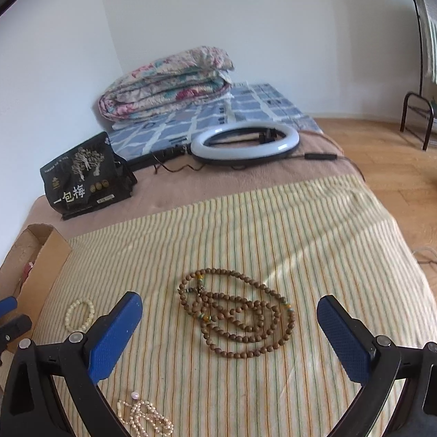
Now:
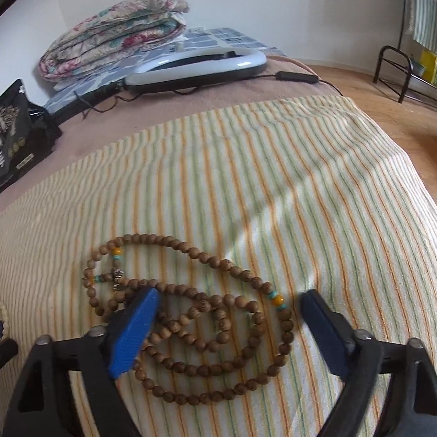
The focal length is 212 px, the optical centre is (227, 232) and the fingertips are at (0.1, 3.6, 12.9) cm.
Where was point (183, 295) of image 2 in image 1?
[238, 301]
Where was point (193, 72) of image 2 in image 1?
[245, 155]
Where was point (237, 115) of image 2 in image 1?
[275, 195]
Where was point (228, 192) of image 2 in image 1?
[266, 248]
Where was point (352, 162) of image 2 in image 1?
[344, 230]
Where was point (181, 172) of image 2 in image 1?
[239, 234]
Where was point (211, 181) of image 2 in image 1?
[257, 241]
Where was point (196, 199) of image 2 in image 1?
[248, 251]
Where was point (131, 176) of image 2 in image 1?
[208, 232]
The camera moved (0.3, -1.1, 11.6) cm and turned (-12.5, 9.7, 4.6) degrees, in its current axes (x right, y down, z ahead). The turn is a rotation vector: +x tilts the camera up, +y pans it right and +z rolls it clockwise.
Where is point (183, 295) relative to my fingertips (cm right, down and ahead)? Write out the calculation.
Same point in image 1: (238, 301)
Lens distortion: small
Corrected for the turn = (238, 301) rotated by (12.5, -9.7, -4.6) degrees = (206, 253)
Parallax in y = 253 - 295 = -42 px
Pixels from centre = 253 - 232 = 21 px
Depth = (focal length * move down - pixels from centre * move ahead) / parallax = (212 * (-1.1) - 21 * 11.6) / (-42) = (-233.2 - 243.6) / (-42) = -476.8 / (-42) = 11.4 cm
Right of the camera: about -2.5 cm
Down from the camera: about 3.6 cm
From the fingertips = (right, down, depth) - fingertips = (-2.5, 3.6, 11.4) - (0.1, 3.6, 12.9) = (-2.6, 0.0, -1.5) cm
Would closing now pinch that exact spot? maybe
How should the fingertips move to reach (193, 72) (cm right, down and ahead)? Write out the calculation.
Same point in image 1: (245, 155)
Lens distortion: too large to triangulate
Depth: about 21.9 cm
Right of the camera: about -4.5 cm
Down from the camera: about -21.1 cm
From the fingertips = (right, down, depth) - fingertips = (-4.5, -21.1, 21.9) - (0.1, 3.6, 12.9) = (-4.6, -24.7, 9.0) cm
Would closing now pinch that exact spot? no
